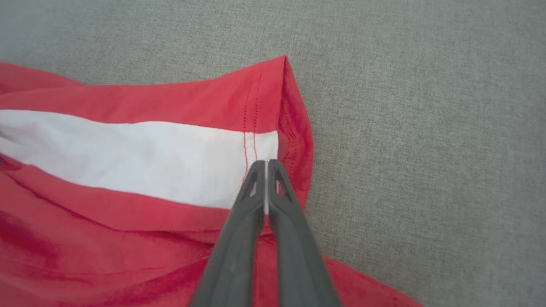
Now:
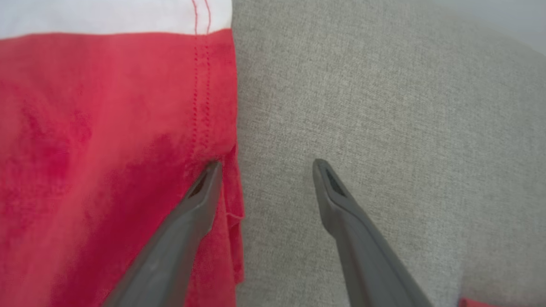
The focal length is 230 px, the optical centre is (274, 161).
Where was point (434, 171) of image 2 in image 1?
[513, 13]
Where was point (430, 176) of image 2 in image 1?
[510, 16]
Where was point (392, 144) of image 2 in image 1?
out of view
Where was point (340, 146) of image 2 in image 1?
[426, 4]
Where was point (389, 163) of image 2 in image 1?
[470, 10]
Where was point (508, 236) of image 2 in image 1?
out of view
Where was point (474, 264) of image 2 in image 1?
out of view
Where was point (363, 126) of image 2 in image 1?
out of view
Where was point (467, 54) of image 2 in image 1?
out of view
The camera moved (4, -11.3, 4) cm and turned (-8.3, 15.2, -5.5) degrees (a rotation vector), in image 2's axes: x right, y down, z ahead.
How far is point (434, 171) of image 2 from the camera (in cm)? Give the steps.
Match in image 1: (513, 13)
Lens distortion: too large to triangulate
Depth by eye ≈ 12.5 cm
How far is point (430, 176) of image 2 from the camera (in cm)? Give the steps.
Match in image 1: (510, 16)
Lens distortion: too large to triangulate
Depth by eye ≈ 12.5 cm
